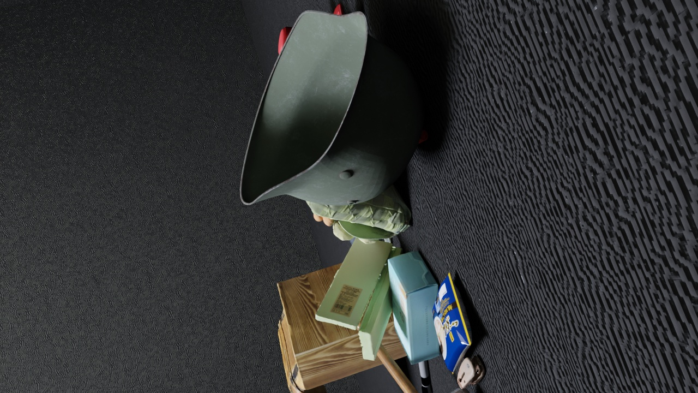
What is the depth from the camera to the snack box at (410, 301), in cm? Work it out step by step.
Edges: (410, 251), (422, 361)
Real size across the line of sight ~ 16.8 cm
Size in pixels = sqrt((422 - 410)**2 + (361 - 251)**2) = 111 px
Focal length ~ 500 px
Depth = focal length * real size / size in pixels = 500 * 16.8 / 111 = 75.7 cm
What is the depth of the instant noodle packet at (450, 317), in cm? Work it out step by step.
Edges: (448, 273), (454, 372)
Real size across the line of sight ~ 12.5 cm
Size in pixels = sqrt((454 - 448)**2 + (372 - 273)**2) = 99 px
Depth = focal length * real size / size in pixels = 500 * 12.5 / 99 = 63.1 cm
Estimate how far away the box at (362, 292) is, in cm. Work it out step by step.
Edges: (399, 249), (361, 347)
Real size across the line of sight ~ 16.8 cm
Size in pixels = sqrt((399 - 361)**2 + (347 - 249)**2) = 105 px
Depth = focal length * real size / size in pixels = 500 * 16.8 / 105 = 80.0 cm
